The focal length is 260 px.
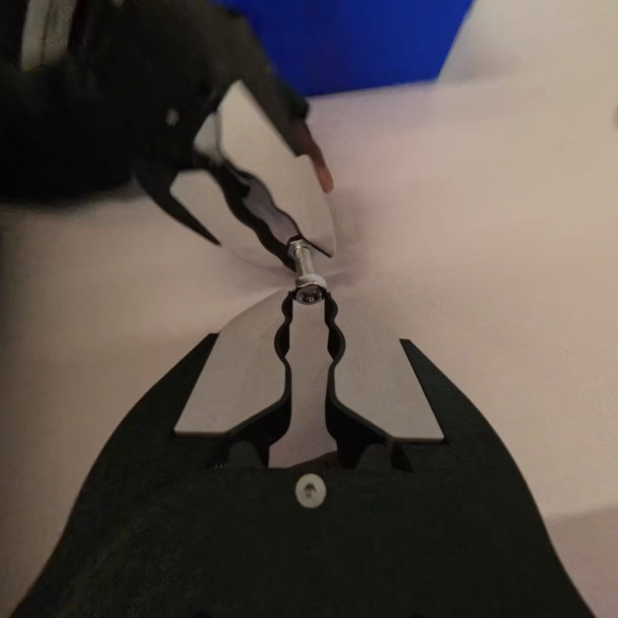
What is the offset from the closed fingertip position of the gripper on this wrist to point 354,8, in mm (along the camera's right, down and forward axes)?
(36, -224, 59)

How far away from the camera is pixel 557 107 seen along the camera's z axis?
244 mm

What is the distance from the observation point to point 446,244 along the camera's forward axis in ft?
0.661

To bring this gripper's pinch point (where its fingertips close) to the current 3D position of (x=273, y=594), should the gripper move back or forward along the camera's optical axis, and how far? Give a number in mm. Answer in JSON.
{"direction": "back", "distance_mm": 106}

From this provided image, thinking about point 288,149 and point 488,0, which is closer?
point 288,149

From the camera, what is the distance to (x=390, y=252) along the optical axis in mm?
203

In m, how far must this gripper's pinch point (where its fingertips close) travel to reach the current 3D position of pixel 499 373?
0.135

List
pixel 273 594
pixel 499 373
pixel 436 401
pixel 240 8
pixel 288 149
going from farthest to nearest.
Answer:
pixel 240 8 > pixel 499 373 > pixel 288 149 > pixel 436 401 > pixel 273 594

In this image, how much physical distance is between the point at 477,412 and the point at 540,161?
0.880 ft

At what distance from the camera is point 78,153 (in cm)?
20.5

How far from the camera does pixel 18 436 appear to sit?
176 millimetres

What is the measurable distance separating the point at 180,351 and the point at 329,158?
210 mm

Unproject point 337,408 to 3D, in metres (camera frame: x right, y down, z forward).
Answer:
(0.008, 0.027, 0.069)

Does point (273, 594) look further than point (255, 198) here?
No

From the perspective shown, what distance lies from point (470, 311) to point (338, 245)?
10.7 centimetres

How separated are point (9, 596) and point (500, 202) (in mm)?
417

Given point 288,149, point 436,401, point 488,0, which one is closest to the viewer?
point 436,401

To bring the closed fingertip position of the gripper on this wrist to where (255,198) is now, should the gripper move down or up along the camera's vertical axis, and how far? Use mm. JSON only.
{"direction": "up", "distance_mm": 88}

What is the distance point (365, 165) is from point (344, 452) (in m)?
0.231

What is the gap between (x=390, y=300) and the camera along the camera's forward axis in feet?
0.620

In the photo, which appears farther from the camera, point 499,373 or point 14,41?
point 499,373

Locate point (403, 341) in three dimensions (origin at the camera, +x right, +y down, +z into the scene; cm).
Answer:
(3.3, 1.1, 9.0)

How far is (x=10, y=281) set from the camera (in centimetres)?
21.8

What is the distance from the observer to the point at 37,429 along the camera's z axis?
0.177 metres

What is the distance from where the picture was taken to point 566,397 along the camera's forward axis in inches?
6.24

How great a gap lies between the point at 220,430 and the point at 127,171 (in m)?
0.264

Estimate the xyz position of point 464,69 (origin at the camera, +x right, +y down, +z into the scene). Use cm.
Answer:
(16.2, -24.8, 26.9)
